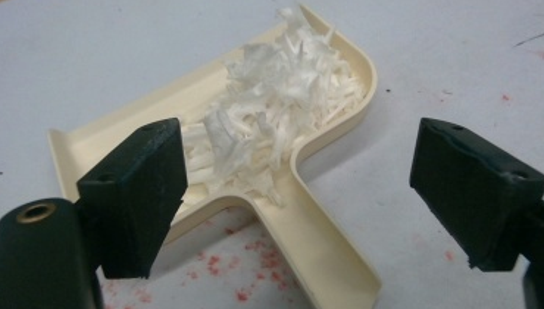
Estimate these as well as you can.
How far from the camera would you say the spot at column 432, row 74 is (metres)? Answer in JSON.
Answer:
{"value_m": 0.191}
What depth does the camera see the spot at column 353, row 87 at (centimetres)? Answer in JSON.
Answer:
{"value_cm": 17.3}
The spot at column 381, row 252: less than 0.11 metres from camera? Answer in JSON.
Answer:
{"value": false}
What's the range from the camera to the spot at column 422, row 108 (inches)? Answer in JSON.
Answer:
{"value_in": 7.0}
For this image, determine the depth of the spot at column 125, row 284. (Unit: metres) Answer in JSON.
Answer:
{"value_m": 0.152}
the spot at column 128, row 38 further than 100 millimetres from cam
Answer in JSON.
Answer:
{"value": true}
